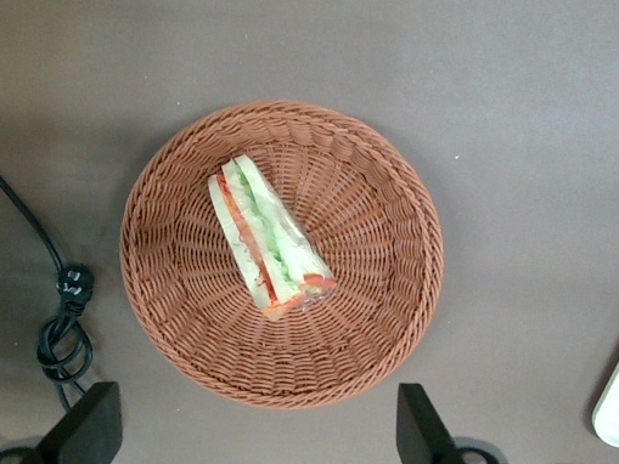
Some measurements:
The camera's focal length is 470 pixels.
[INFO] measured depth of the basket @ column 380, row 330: 18.2 inches
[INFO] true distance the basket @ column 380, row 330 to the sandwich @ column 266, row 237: 6.5 inches
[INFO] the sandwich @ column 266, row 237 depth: 14.7 inches
